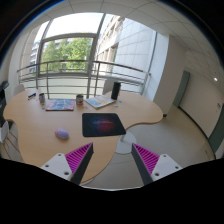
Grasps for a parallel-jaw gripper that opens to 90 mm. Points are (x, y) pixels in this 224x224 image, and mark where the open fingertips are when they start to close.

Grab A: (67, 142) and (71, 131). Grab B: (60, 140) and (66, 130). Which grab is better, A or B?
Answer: B

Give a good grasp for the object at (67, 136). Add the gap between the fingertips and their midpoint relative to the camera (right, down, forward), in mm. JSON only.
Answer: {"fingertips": [[62, 140], [67, 131]], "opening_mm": 77, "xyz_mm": [-279, 144, 455]}

